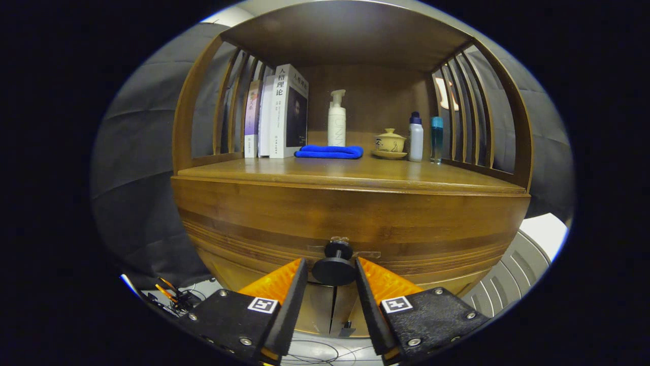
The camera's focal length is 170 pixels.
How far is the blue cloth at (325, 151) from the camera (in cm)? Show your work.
Physical size ≈ 14.0 cm
Edges: (298, 151), (362, 152)
Size in pixels = √((362 − 298)² + (152 − 151)²) = 64 px
Distance from the camera = focal length × physical size / size in pixels = 170 × 14.0 / 64 = 37.2 cm
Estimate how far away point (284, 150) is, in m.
0.335
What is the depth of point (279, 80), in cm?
28.2
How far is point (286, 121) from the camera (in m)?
0.321
